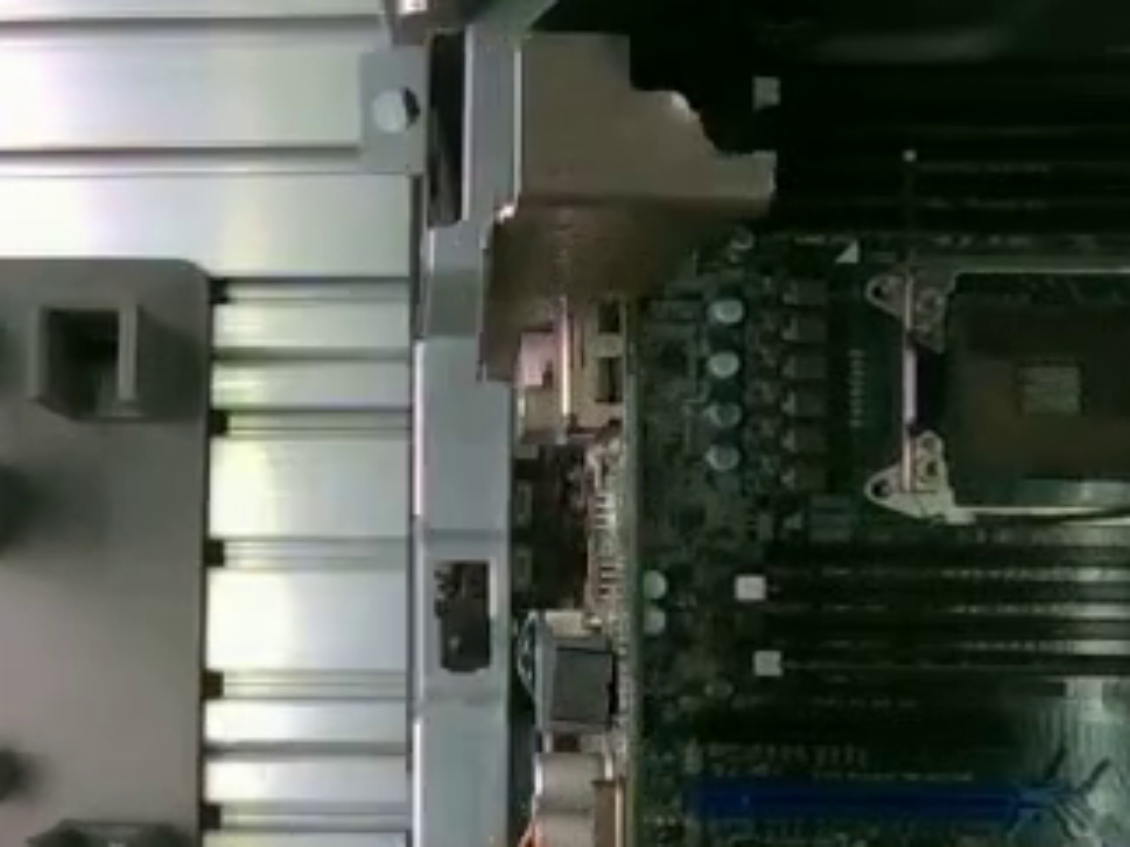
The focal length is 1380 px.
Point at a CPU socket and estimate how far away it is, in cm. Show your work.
Location: (1044, 365)
Endpoints: (1037, 257), (1037, 516)
Apparent span = 516 − 257 = 259 px
Real span ≈ 7.3 cm
Distance from the camera = focal length × real span / apparent span = 1380 × 7.3 / 259 = 38.9 cm
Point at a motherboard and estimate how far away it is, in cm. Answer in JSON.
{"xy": [1093, 579], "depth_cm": 38.5}
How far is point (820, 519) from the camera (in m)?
0.389
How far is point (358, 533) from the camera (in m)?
0.411
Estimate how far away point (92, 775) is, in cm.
41.2
